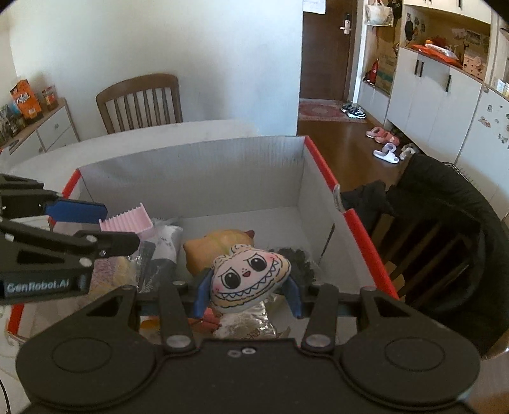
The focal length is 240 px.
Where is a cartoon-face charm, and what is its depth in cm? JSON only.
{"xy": [248, 275], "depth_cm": 12.6}
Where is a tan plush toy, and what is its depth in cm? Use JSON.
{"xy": [202, 250], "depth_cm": 21.6}
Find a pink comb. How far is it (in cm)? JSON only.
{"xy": [135, 220], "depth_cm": 18.0}
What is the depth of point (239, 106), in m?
1.134
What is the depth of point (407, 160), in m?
0.422
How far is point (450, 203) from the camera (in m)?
0.321
